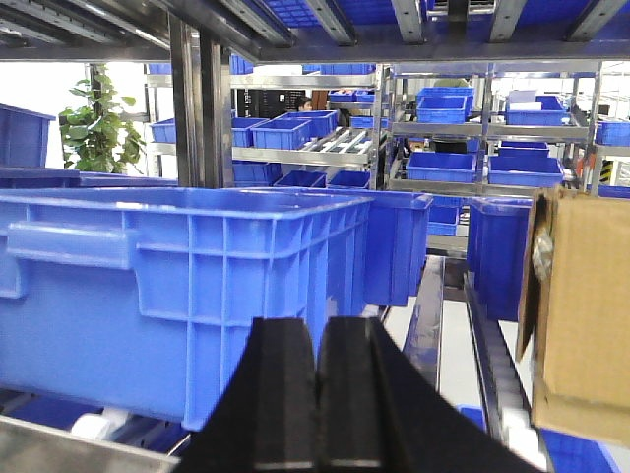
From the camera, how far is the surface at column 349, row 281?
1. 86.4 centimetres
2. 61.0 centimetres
2. 61.0 centimetres

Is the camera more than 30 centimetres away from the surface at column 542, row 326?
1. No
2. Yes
2. Yes

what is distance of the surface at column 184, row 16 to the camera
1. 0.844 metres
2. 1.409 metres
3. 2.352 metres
1. 0.844 metres

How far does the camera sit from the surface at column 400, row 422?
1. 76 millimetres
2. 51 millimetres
1. 76 millimetres

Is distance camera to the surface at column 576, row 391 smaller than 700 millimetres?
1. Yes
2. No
1. Yes

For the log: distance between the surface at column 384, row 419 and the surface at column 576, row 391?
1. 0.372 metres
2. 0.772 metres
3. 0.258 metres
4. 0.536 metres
1. 0.372 metres

